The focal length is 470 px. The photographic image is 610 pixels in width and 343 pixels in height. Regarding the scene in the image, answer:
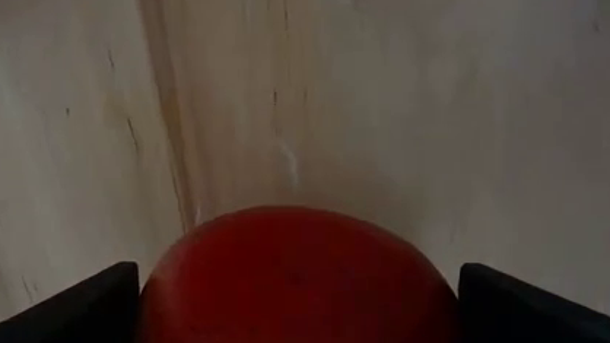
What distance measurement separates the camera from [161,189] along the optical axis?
5.48 inches

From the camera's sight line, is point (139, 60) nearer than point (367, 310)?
No

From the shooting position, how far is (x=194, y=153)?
0.446ft

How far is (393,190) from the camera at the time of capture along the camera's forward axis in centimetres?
14.0

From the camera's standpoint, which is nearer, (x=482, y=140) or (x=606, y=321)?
(x=606, y=321)

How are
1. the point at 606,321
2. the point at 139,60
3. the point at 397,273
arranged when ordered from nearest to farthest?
the point at 606,321 → the point at 397,273 → the point at 139,60

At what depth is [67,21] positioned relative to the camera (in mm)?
125

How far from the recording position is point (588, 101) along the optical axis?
0.13 meters

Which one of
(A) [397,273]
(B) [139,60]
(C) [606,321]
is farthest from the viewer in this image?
(B) [139,60]

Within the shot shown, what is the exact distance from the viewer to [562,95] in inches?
5.21

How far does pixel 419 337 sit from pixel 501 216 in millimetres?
64

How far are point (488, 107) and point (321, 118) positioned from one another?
45 mm

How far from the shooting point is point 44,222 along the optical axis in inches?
5.61

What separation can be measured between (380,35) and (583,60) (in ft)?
0.17

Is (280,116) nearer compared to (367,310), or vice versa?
(367,310)

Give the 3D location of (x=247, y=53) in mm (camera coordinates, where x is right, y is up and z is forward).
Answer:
(-16, 31, 128)

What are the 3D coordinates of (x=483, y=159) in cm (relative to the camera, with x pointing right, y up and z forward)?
(5.0, 0.3, 13.7)

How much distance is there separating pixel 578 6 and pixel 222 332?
0.12 m

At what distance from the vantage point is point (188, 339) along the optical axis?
0.284 ft

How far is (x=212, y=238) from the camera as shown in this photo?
0.332ft

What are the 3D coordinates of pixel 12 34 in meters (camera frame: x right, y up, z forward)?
(-0.080, 0.038, 0.126)

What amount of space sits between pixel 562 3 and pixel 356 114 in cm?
5.7

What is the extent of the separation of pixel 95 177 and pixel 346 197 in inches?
2.97
